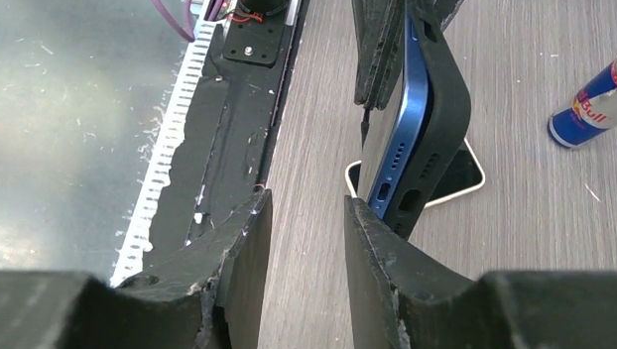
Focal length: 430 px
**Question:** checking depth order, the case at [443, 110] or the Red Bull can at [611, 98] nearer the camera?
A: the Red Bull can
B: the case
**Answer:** B: the case

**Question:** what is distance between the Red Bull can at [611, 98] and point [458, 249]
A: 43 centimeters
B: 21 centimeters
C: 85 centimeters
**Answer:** B: 21 centimeters

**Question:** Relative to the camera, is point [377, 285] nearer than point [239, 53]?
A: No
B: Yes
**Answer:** B: Yes

